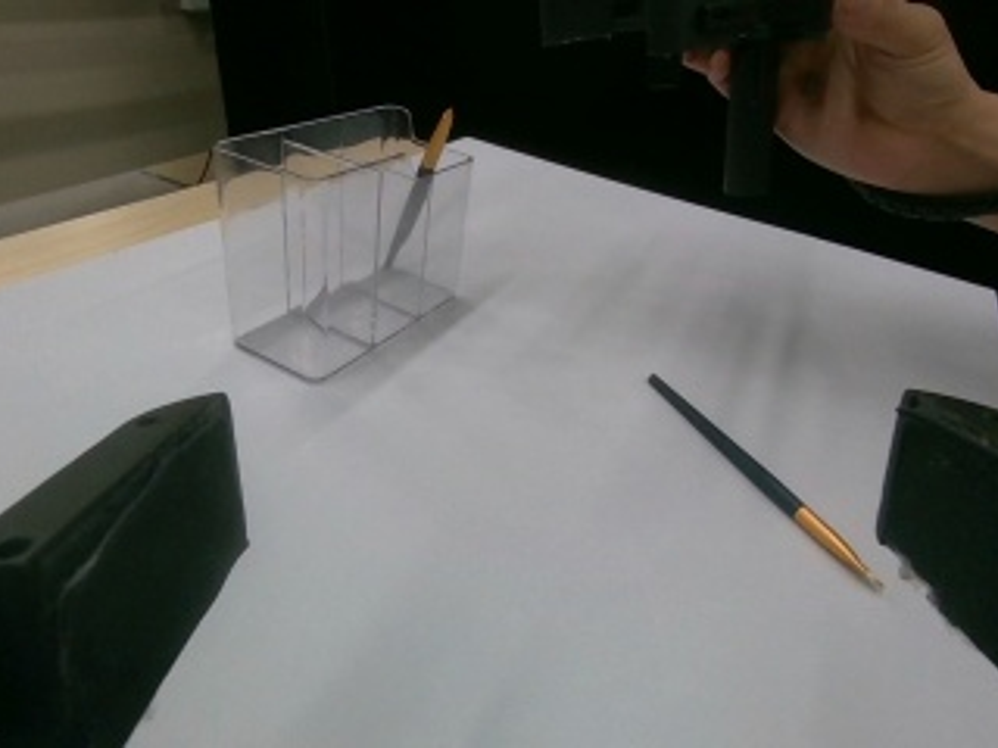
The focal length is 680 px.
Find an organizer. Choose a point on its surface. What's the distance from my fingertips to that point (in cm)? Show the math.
Where the fingertips would meet: at (551, 418), depth ≈ 11.4 cm
Organizer: at (344, 225), depth ≈ 29.5 cm
Forward = object depth - fingertip depth = 29.5 - 11.4 = 18.1 cm
Right of the fingertips ≈ -7.5 cm
Down from the fingertips ≈ -7.2 cm
Total distance = √(forward² + right² + down²) = √(18.1² + (-7.5)² + (-7.2)²) = 20.9 cm
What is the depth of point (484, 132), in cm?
117.8
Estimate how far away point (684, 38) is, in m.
0.256
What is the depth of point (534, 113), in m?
1.086
